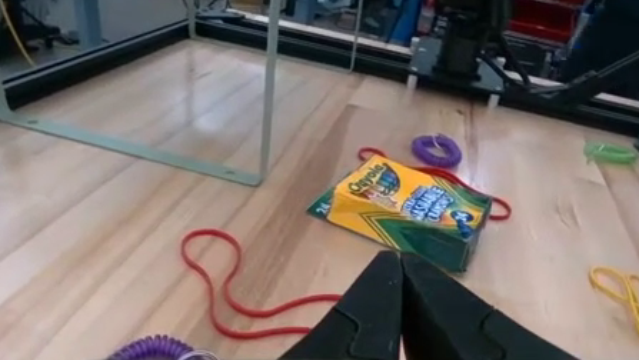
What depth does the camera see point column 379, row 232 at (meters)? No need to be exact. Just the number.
0.31
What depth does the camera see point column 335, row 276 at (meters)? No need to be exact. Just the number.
0.28
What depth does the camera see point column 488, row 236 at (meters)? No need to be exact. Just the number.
0.33
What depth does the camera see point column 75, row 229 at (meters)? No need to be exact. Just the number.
0.29
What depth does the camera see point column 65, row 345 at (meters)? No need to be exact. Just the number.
0.22
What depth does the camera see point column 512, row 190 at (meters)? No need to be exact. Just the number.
0.40
